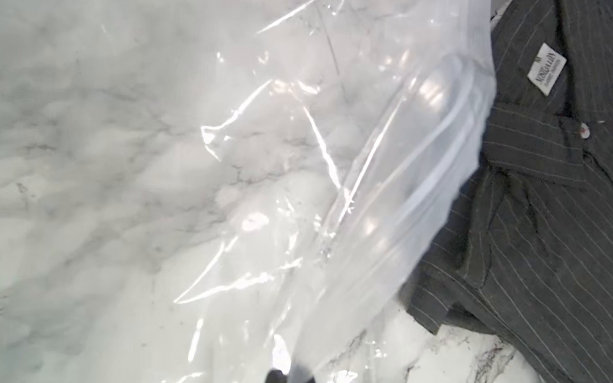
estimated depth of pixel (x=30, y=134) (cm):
16.8
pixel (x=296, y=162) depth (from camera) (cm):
23.1
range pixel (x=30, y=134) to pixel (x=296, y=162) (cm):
13.3
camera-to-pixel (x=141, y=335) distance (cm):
18.9
